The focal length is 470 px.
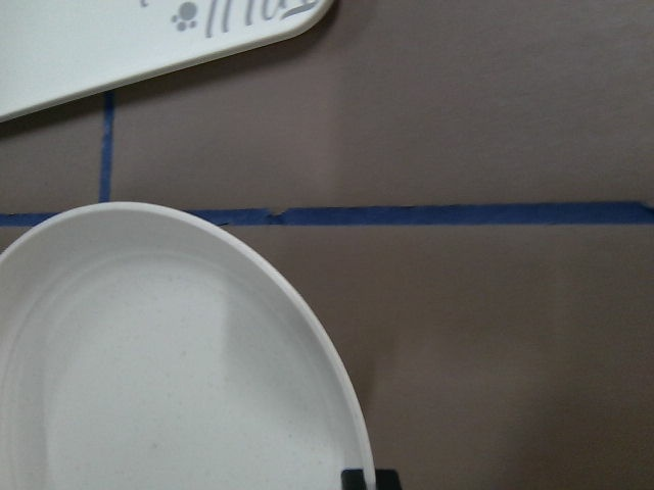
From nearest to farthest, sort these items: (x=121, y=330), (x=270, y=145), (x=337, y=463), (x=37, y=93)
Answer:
(x=337, y=463) < (x=121, y=330) < (x=270, y=145) < (x=37, y=93)

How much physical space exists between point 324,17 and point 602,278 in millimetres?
193

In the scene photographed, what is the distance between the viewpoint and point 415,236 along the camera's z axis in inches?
9.29

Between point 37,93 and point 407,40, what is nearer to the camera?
point 407,40

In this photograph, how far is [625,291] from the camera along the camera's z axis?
20.0cm

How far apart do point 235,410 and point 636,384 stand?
0.543 feet

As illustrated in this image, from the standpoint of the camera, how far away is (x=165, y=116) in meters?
0.302

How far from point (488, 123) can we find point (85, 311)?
8.05 inches

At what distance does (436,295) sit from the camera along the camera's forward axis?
0.754 feet

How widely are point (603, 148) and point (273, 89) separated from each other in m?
0.172

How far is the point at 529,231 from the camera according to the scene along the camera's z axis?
8.49 inches

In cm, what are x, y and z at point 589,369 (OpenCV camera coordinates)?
(11.2, 5.4, 20.3)

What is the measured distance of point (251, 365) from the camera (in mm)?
187

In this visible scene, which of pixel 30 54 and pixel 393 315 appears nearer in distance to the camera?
pixel 393 315

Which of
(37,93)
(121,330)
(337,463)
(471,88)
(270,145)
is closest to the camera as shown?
(337,463)

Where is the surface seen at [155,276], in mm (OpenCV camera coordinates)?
(-72, 14, 197)

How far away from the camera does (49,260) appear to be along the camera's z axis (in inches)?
7.88

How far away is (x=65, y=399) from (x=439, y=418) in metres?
0.173

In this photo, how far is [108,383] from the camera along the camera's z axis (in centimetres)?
20.7

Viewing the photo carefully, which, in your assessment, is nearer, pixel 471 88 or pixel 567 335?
pixel 567 335

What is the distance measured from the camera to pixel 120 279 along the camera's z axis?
20.1cm

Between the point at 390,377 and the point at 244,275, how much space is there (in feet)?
0.320

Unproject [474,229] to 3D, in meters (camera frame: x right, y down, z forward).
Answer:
(0.070, -0.007, 0.225)
